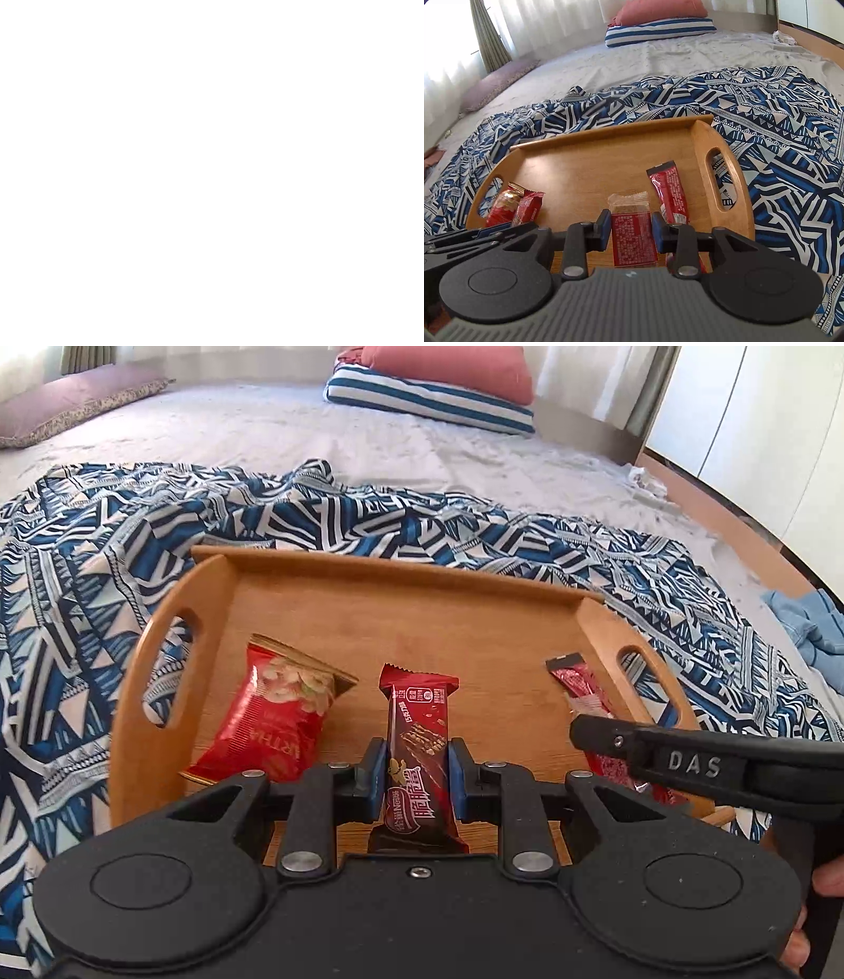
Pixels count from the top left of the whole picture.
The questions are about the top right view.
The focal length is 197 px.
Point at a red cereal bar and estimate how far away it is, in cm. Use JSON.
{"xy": [633, 231], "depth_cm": 13.3}
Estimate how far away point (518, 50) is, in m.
1.25
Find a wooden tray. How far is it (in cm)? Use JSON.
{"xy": [608, 147], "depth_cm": 29.4}
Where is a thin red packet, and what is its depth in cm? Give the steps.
Location: (669, 192)
Opposite edges: (659, 199), (683, 191)
Size in the image = √((683 - 659)² + (199 - 191)²) = 25 px
True size ≈ 2.7 cm
Depth = focal length · true size / size in the image = 197 · 2.7 / 25 = 21.3 cm
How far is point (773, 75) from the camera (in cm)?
38.8
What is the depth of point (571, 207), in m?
0.23
